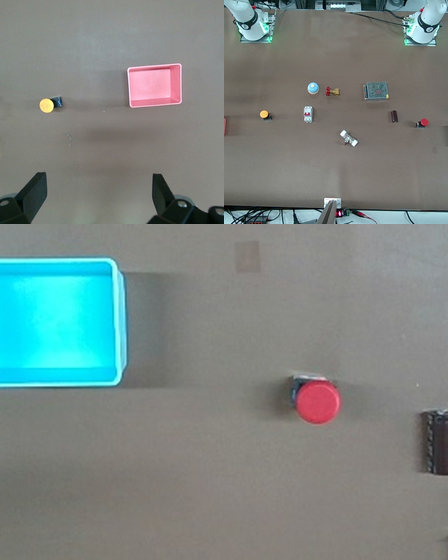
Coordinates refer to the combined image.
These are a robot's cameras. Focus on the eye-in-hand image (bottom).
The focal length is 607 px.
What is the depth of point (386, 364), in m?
0.606
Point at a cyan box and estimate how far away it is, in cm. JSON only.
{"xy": [35, 323], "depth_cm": 58.5}
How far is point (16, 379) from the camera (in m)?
0.541
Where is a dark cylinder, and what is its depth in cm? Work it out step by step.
Position in the image: (441, 442)
Edges: (439, 410), (439, 474)
Apparent size = 474 − 410 = 64 px
Real size ≈ 6.3 cm
Distance = focal length × real size / apparent size = 607 × 6.3 / 64 = 59.8 cm
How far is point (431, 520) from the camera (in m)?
0.631
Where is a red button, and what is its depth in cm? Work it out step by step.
Position in the image: (317, 400)
Edges: (294, 402), (341, 402)
Apparent size = 341 − 294 = 47 px
Real size ≈ 4.1 cm
Distance = focal length × real size / apparent size = 607 × 4.1 / 47 = 53.0 cm
